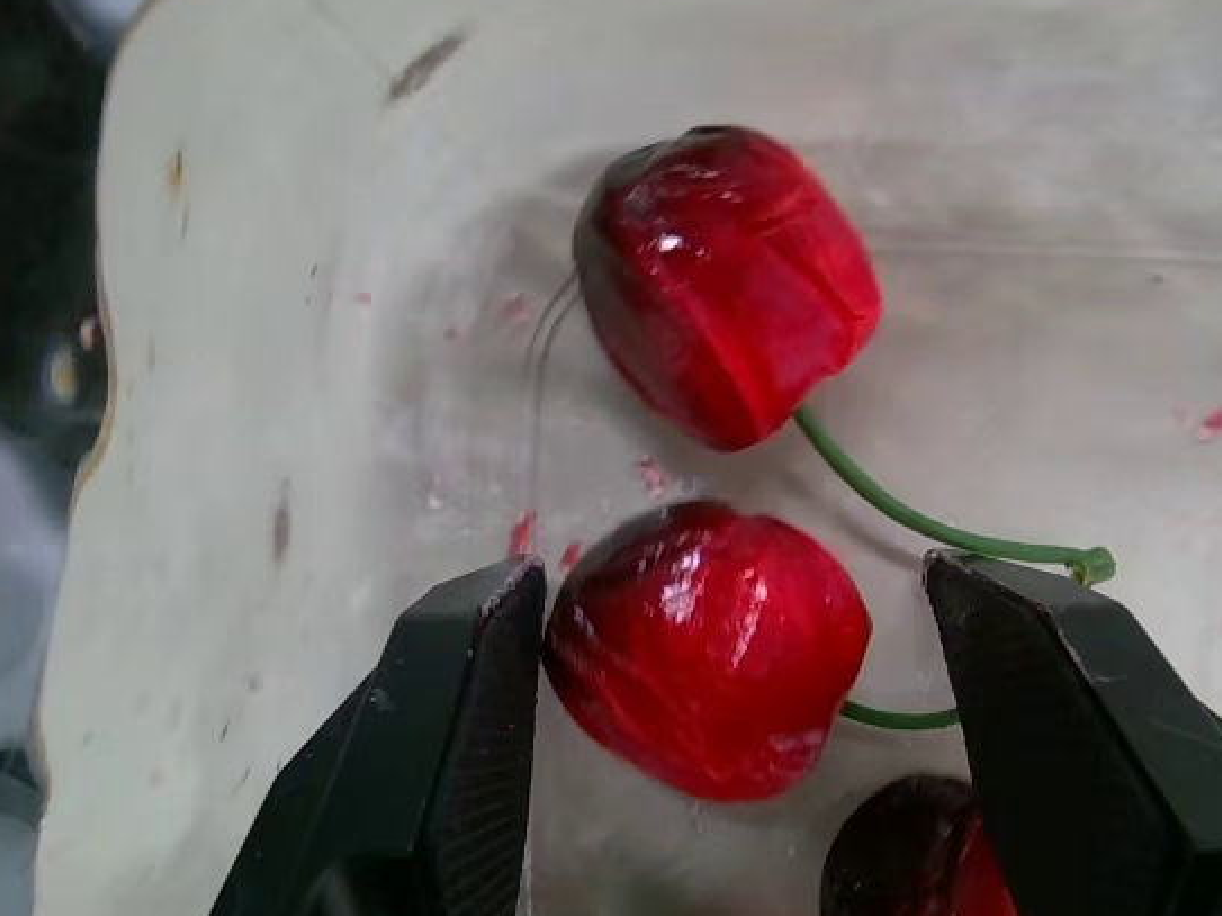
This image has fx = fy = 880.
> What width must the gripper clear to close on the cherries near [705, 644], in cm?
about 3.2 centimetres
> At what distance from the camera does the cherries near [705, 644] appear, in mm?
about 81 millimetres
